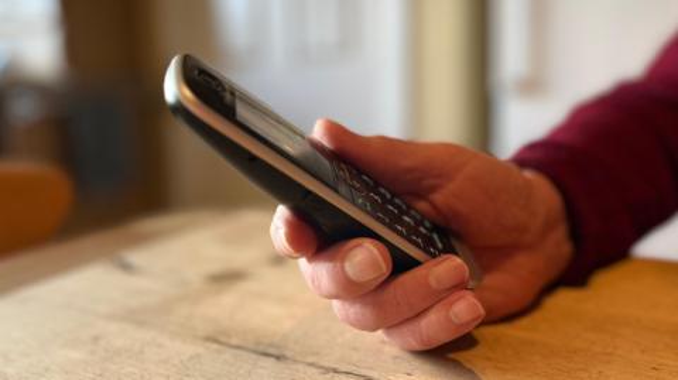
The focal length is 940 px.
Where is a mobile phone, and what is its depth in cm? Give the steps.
Position in the image: (302, 168)
Endpoints: (167, 78), (472, 284)
Apparent size = √((472 - 167)² + (284 - 78)²) = 368 px
Actual size ≈ 10.8 cm
Distance = focal length × actual size / apparent size = 940 × 10.8 / 368 = 27.6 cm
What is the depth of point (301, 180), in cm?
27.2
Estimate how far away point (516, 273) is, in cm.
35.1
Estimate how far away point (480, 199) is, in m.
0.35
